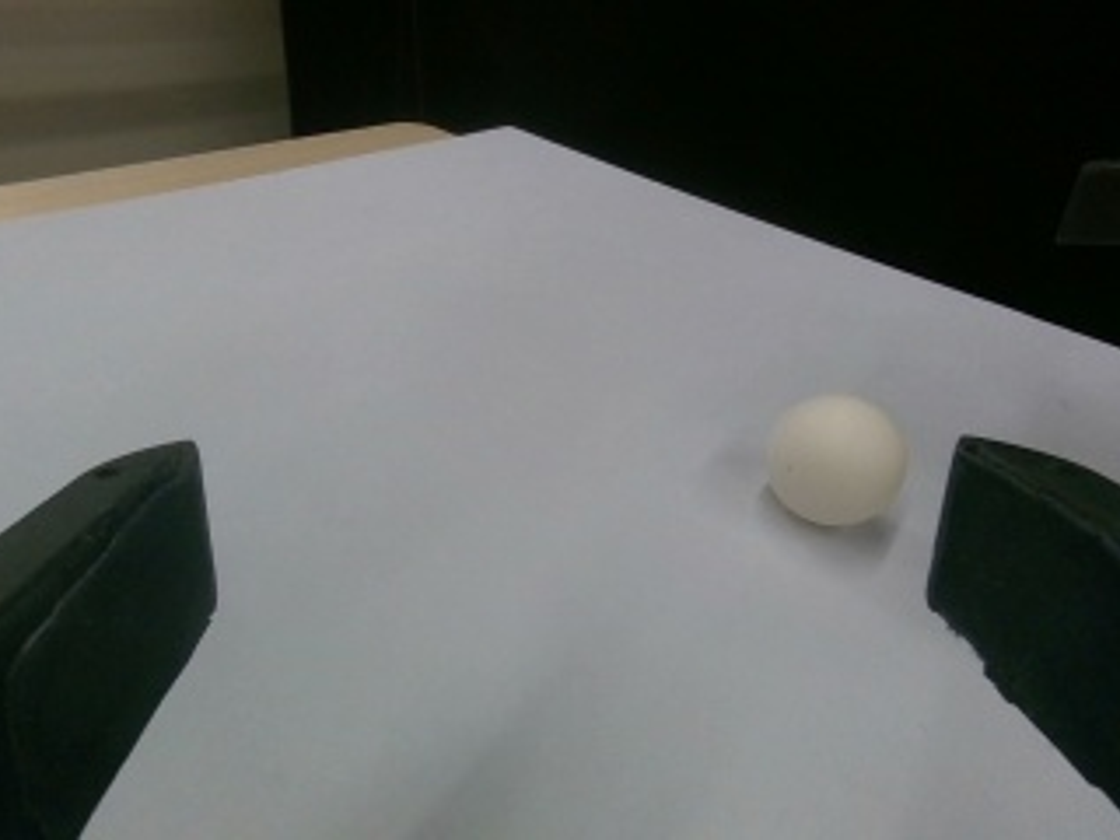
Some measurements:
Q1. Grasp planning: width of the white ball, in m? Tell me briefly.
A1. The real width of the white ball is roughly 0.038 m.

